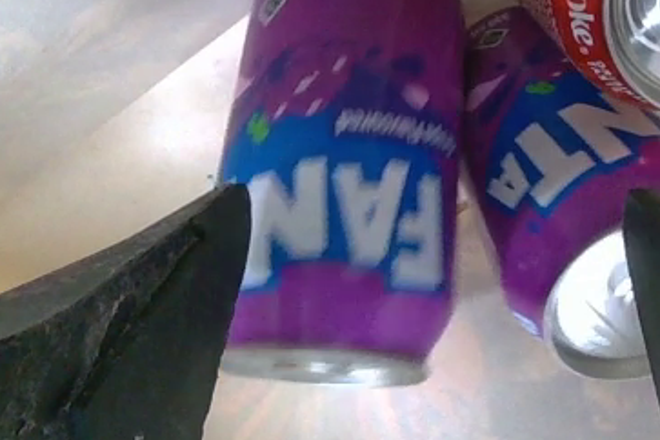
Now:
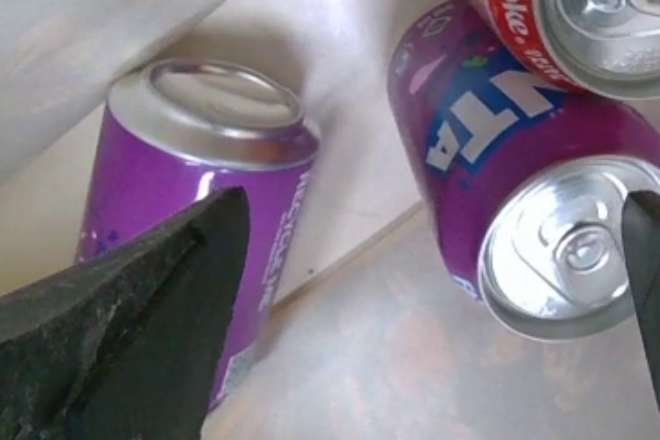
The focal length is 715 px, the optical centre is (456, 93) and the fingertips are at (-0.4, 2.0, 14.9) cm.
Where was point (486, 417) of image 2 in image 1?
[520, 433]
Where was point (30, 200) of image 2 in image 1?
[70, 185]
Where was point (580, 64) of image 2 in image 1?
[647, 79]
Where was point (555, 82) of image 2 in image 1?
[619, 97]
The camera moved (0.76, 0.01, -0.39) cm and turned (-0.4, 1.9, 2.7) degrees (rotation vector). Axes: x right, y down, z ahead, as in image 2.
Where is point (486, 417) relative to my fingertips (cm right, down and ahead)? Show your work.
Match in image 1: (520, 433)
Lens distortion: small
With the camera's turn undone = (520, 433) rotated by (0.4, -1.9, -2.7) degrees = (512, 423)
Parallax in x = 512 - 486 = 26 px
Pixels from centre = 512 - 456 = 56 px
Depth = (focal length * move right - pixels from centre * move ahead) / parallax = (715 * 0.76 - 56 * (-0.39)) / 26 = (543.4 - (-21.84)) / 26 = 565.24 / 26 = 21.7 cm
Right of the camera = (x - centre x) * depth / focal length = (486 - 456) * 21.7 / 715 = 0.9 cm
Down from the camera = (y - centre y) * depth / focal length = (417 - 93) * 21.7 / 715 = 9.8 cm
Offset = (right, down, depth) - fingertips = (0.9, 9.8, 21.7) - (-0.4, 2.0, 14.9) = (1.3, 7.8, 6.8) cm
Between the fingers? no
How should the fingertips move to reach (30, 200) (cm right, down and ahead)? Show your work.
Match in image 1: (70, 185)
Lens distortion: small, but the parallax is too slight for a reliable depth
Depth ~ 24.5 cm
Right of the camera ~ -14.8 cm
Down from the camera ~ 3.7 cm
Offset = (right, down, depth) - fingertips = (-14.8, 3.7, 24.5) - (-0.4, 2.0, 14.9) = (-14.4, 1.7, 9.6) cm
Between the fingers? no
